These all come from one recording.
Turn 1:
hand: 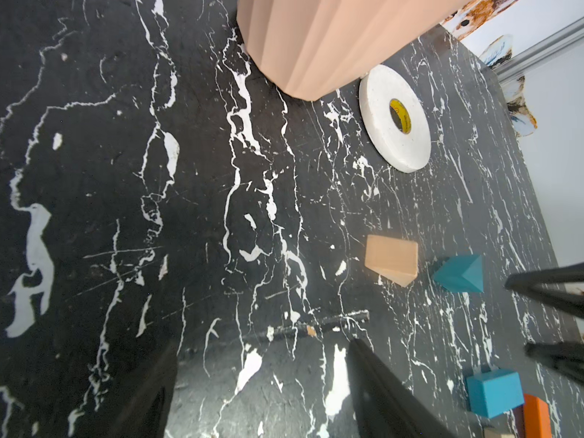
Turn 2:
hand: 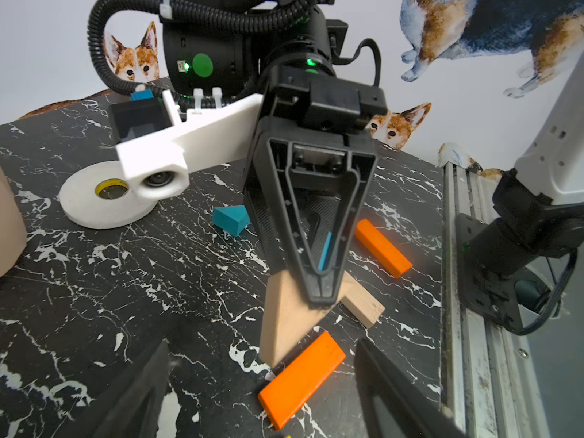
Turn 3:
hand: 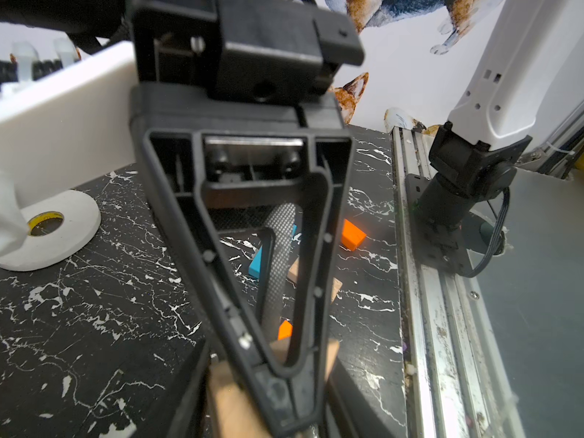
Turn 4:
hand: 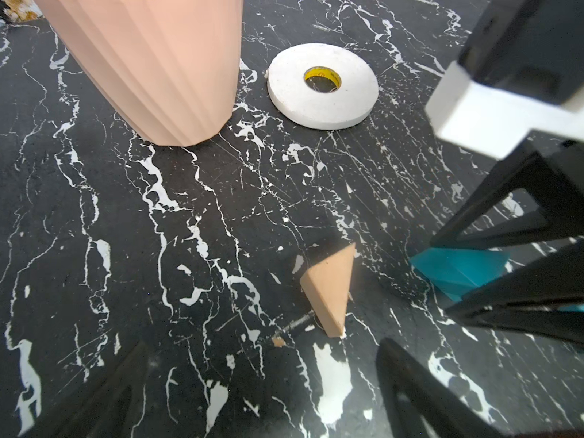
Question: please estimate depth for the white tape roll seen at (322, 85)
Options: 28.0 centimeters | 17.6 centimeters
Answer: 28.0 centimeters

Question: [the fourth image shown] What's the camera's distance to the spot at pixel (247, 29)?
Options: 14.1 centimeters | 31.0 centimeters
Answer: 31.0 centimeters

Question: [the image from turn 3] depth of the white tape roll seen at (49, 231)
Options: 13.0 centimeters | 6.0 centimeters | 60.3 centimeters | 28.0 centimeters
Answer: 28.0 centimeters

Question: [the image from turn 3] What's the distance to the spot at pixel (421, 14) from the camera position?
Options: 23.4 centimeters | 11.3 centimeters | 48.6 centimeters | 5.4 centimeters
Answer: 48.6 centimeters

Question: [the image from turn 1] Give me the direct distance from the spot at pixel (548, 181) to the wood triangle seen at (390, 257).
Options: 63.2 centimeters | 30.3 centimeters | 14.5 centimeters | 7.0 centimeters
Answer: 63.2 centimeters

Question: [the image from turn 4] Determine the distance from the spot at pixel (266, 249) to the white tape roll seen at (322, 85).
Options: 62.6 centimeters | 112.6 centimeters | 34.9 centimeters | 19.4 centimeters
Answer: 19.4 centimeters

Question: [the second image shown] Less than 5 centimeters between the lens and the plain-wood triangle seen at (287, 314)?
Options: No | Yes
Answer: No

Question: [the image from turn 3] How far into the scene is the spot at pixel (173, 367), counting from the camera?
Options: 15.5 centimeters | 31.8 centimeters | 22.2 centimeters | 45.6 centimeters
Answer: 22.2 centimeters

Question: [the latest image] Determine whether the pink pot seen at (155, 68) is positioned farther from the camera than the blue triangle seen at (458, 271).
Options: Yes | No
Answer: No

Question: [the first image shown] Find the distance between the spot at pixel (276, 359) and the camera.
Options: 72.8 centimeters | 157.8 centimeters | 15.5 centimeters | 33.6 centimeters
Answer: 15.5 centimeters

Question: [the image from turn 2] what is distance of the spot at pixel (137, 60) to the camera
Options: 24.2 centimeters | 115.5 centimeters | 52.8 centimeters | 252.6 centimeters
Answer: 52.8 centimeters

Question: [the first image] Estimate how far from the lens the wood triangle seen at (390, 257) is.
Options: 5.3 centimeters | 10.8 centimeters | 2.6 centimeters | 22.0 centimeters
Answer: 22.0 centimeters

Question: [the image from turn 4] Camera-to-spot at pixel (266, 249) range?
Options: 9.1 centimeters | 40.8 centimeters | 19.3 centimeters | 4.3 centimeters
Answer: 19.3 centimeters

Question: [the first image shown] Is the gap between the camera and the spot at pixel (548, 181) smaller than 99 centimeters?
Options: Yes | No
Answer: Yes

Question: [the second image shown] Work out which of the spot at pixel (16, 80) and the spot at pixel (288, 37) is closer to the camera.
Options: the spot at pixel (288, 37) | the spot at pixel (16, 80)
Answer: the spot at pixel (288, 37)

